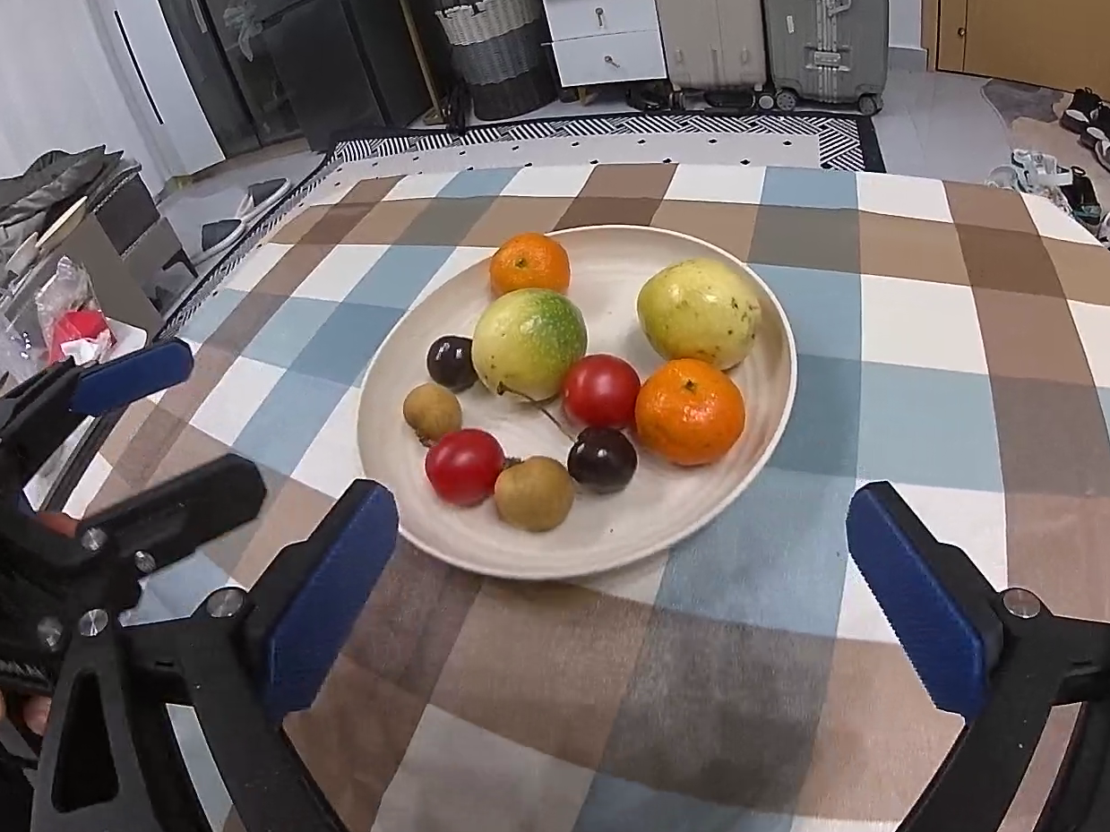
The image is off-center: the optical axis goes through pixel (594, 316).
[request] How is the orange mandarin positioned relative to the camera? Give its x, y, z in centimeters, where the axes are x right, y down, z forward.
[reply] 2.9, 3.3, 23.0
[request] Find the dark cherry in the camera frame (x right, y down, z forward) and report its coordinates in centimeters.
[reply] -0.9, 5.4, 23.4
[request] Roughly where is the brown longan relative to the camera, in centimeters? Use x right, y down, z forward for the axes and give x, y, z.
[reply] -9.6, 3.9, 26.5
